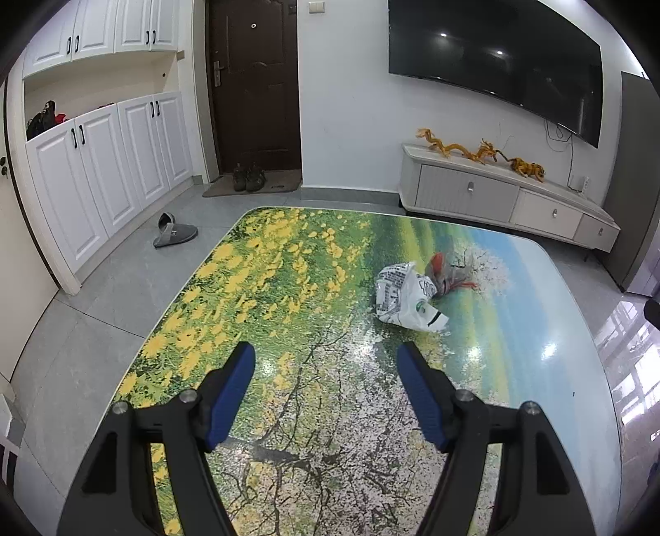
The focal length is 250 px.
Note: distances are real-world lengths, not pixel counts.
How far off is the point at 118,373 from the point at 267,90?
212.7 cm

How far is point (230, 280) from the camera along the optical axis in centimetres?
30.6

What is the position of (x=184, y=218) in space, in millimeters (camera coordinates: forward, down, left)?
(1480, -403, 957)

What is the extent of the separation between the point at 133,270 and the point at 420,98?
1.798 m

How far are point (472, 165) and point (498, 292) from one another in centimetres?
106.0

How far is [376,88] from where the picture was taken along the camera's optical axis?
1.057m

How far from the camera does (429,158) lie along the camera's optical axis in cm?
101.6

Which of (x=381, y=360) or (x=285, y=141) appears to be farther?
(x=285, y=141)

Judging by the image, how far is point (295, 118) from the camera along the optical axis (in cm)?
174.4

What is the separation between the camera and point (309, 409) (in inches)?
7.28

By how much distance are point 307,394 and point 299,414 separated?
0.75 inches

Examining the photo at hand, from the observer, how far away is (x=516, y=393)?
17.5cm

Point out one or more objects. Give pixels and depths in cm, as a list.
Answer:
- crumpled white plastic bag (406, 297): 22.8 cm

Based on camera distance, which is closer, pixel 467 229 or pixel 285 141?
pixel 467 229

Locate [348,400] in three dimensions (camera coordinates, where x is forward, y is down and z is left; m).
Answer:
(0.190, 0.101, -0.018)

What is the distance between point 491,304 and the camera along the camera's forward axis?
10.41 inches

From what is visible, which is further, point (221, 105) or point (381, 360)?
point (221, 105)

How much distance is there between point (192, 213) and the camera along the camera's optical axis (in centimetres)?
153.3
